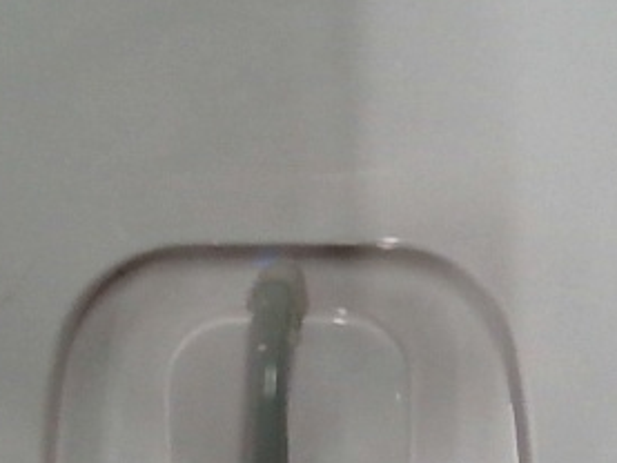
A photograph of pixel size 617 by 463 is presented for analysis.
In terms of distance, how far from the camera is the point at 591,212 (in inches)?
6.84

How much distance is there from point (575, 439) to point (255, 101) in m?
0.10

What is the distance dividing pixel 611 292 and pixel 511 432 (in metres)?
0.04

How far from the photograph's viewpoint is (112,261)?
0.574ft

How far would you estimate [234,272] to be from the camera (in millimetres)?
176

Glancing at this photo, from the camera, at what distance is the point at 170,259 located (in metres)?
0.18

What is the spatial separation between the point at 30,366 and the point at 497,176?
0.336 ft

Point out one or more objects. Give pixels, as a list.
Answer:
- clear handle (272, 410)

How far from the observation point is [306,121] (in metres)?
0.17

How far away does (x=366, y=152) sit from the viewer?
0.17 metres

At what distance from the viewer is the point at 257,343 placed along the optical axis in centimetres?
17.2

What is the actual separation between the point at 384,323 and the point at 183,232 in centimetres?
4.5

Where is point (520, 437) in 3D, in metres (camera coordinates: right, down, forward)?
(0.044, 0.043, 0.177)

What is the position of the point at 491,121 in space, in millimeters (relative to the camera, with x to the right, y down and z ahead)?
(36, -22, 173)

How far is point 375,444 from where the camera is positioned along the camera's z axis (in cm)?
17.7
